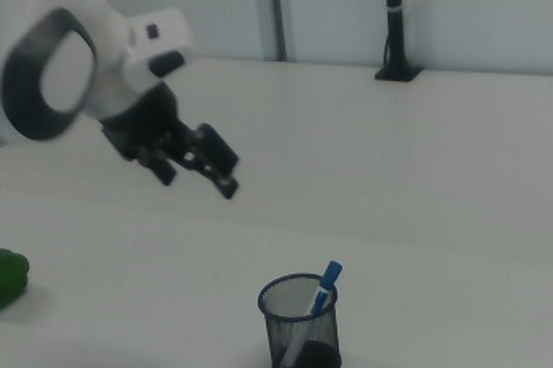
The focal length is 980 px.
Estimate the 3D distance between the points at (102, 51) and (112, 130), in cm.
9.9
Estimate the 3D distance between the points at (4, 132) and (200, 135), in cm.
21.3
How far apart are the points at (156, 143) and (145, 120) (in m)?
0.06
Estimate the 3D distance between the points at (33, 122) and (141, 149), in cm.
21.7
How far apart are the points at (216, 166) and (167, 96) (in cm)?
8.2
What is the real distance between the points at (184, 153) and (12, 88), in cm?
24.4
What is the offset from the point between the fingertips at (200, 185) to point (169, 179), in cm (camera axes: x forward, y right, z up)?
2.3, -3.5, 0.9
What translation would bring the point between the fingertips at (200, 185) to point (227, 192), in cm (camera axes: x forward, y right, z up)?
-4.0, 3.1, -1.0
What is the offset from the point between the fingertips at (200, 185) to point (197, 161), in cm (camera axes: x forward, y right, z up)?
-7.4, 0.1, 1.8
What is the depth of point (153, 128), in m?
0.95
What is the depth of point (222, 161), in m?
0.99
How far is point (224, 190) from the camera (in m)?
1.02
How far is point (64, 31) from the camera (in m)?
0.80
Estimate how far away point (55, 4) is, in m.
0.81
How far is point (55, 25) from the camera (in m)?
0.80
